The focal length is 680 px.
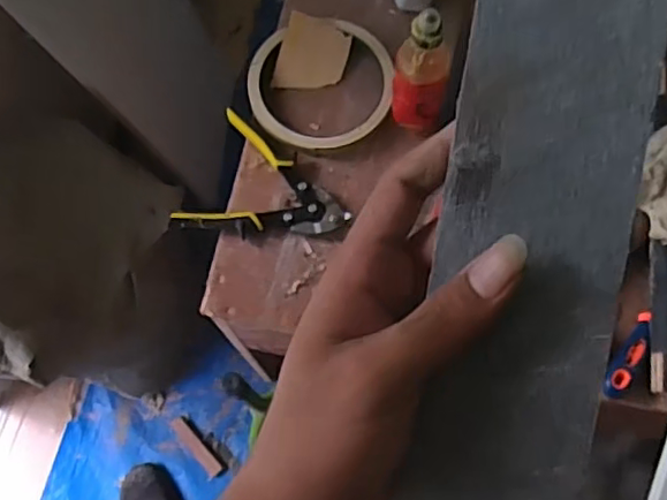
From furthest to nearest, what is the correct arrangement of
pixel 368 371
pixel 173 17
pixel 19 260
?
1. pixel 173 17
2. pixel 19 260
3. pixel 368 371

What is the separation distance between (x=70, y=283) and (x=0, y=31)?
37.4 centimetres

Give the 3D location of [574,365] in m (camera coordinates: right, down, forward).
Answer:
(0.087, 0.042, 0.245)

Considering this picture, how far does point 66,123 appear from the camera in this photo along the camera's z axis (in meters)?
1.002

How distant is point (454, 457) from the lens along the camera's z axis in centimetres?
26.0

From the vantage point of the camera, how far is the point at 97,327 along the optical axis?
1.112m

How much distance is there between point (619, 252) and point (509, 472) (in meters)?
0.092

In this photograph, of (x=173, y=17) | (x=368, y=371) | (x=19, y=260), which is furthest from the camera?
(x=173, y=17)

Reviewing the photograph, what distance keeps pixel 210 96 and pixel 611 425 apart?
1.041m

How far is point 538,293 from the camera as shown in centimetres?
24.6

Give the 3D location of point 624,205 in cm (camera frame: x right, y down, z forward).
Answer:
(10.3, -1.6, 23.8)

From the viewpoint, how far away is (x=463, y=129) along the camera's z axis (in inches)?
9.77

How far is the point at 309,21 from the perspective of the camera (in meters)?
0.833

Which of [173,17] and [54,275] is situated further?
[173,17]

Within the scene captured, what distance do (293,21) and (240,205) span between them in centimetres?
23.9

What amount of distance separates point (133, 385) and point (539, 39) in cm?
123.4

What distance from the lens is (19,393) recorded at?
1.366 metres

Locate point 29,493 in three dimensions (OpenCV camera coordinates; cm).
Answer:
(-59.9, 48.0, 135.0)

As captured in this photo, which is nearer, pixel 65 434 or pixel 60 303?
pixel 60 303

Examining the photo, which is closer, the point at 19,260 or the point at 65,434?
the point at 19,260

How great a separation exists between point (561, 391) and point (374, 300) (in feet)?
0.249

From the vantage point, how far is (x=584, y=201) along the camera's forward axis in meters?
0.240

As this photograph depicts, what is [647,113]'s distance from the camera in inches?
9.21
